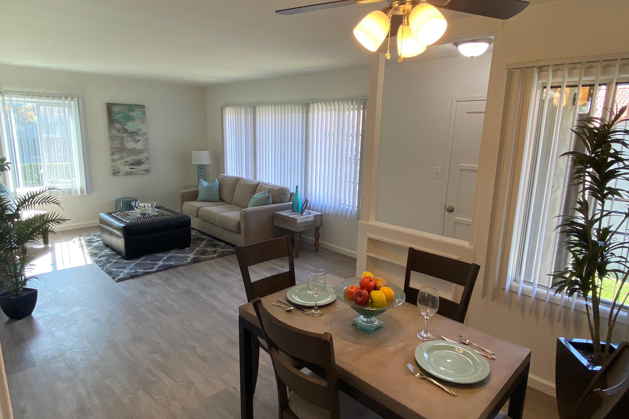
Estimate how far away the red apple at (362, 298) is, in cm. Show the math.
Edge pixels: (352, 297), (370, 297)
Physical size: about 7.9 cm
Size in pixels = 370 - 352 = 18 px
Focal length: about 350 px
Distance = focal length * physical size / size in pixels = 350 * 7.9 / 18 = 153.6 cm
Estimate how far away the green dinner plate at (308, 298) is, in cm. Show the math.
Edge pixels: (286, 293), (336, 297)
Physical size: about 27.5 cm
Size in pixels = sqrt((336 - 286)^2 + (297 - 293)^2) = 50 px
Distance = focal length * physical size / size in pixels = 350 * 27.5 / 50 = 192.5 cm
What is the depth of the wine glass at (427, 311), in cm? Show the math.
Edge pixels: (428, 286), (427, 340)
Physical size: about 23.8 cm
Size in pixels = sqrt((428 - 427)^2 + (340 - 286)^2) = 54 px
Distance = focal length * physical size / size in pixels = 350 * 23.8 / 54 = 154.3 cm
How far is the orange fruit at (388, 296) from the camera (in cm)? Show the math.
Edge pixels: (382, 286), (391, 302)
Physical size: about 8.5 cm
Size in pixels = sqrt((391 - 382)^2 + (302 - 286)^2) = 18 px
Distance = focal length * physical size / size in pixels = 350 * 8.5 / 18 = 165.3 cm
